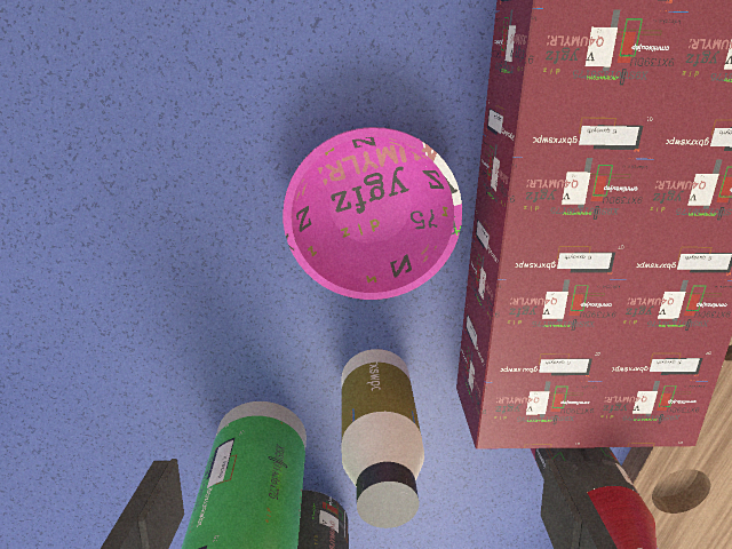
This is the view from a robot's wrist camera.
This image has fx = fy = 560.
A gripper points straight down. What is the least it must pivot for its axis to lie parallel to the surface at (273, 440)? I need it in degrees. 0°
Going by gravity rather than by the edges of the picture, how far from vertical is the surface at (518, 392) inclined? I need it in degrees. 90°
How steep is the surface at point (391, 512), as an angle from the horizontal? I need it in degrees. 0°
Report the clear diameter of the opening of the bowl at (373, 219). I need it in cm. 8.4 cm
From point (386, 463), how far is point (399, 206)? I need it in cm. 13.7 cm
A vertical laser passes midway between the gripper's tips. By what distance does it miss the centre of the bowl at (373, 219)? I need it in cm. 1.7 cm
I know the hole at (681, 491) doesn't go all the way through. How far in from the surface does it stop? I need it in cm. 1.6 cm
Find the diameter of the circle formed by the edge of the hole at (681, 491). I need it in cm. 4.1 cm
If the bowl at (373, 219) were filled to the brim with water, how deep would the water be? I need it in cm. 2.6 cm
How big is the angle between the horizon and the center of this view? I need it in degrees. 66°
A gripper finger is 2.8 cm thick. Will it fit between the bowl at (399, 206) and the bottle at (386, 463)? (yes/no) yes
